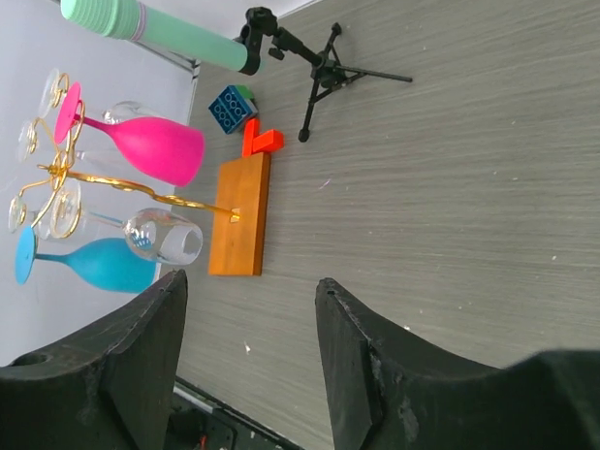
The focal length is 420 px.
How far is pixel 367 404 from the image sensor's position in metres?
0.08

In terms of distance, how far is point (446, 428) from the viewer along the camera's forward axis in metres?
0.06

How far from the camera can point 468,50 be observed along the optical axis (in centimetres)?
53.3

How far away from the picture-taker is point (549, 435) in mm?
37

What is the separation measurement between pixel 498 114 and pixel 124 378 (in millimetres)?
515

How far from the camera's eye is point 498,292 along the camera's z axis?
45.6 cm

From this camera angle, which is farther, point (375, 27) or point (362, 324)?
point (375, 27)

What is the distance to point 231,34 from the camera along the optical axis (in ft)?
2.91

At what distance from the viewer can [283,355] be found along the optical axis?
2.054 ft

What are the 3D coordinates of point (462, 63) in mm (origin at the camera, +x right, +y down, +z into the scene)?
(198, -198, 535)

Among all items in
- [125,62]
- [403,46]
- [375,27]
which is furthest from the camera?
[125,62]

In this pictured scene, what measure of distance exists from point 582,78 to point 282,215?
16.24 inches

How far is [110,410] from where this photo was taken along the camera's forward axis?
0.07 metres

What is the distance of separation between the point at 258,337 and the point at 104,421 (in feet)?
2.04

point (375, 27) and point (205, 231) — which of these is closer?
point (375, 27)

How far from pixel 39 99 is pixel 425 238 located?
75.8cm

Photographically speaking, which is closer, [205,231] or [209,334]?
[209,334]

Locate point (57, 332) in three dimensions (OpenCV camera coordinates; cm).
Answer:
(-50.1, 22.2, 81.6)

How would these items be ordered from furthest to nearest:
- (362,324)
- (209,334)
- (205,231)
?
(205,231)
(209,334)
(362,324)

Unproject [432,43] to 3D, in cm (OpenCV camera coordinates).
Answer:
(17.2, -23.8, 56.8)

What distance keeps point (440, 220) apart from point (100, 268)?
439mm

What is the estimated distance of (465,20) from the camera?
54.4 centimetres

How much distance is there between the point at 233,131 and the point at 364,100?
276 mm
